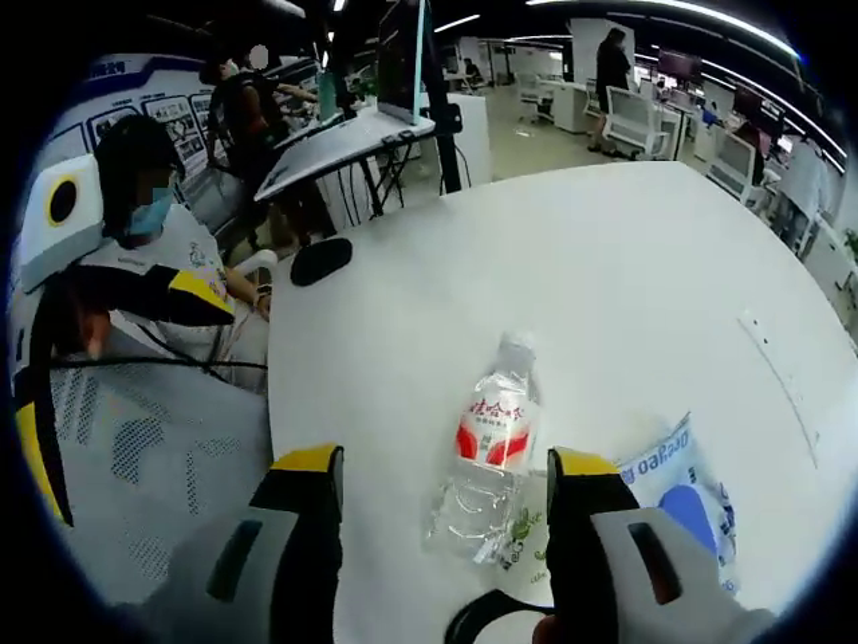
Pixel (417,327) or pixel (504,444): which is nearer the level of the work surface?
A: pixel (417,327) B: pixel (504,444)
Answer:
A
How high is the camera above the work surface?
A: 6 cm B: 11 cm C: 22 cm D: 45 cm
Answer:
C
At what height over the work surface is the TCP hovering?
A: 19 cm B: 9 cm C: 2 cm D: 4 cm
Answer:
B
